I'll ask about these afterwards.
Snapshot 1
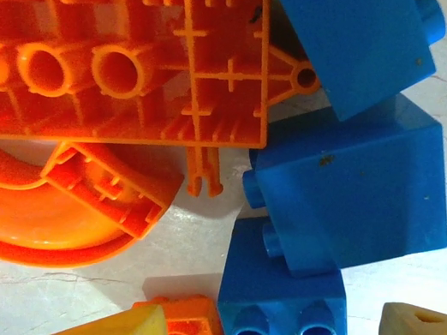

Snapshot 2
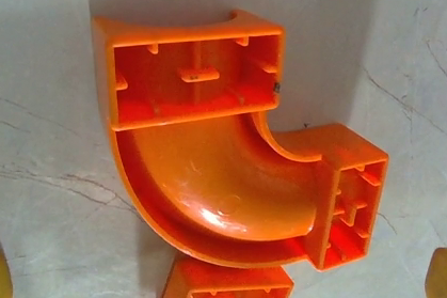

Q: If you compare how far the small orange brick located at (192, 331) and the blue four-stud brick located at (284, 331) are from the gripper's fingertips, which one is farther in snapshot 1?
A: The small orange brick.
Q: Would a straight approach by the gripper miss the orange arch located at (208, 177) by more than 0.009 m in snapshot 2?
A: Yep.
